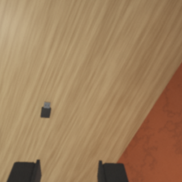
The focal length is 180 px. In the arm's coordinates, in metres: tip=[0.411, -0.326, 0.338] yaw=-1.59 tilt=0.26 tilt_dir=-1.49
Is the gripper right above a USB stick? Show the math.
USB stick: at (45, 110)
Spot straight below the gripper: (35, 53)
Offset right in the picture ≈ 0.011 m
Offset up in the picture ≈ -0.107 m
Picture right, in the arm's axes = (cos(yaw), sin(yaw)) = (cos(-1.59), sin(-1.59)) = (-0.019, -1.000)
Picture up, in the arm's axes = (-sin(yaw), cos(yaw)) = (1.000, -0.019)
Move = offset right · picture right + offset up · picture up = 0.011 · (-0.019, -1.000) + (-0.107) · (1.000, -0.019) = (-0.107, -0.009) m
New position = tip + move = (0.411, -0.326) + (-0.107, -0.009) = (0.304, -0.335) m
Distance to move = √((-0.107)² + (-0.009)²) = 0.107 m
Lined up (within 0.02 m)? 0.107 ≥ 0.02, so no
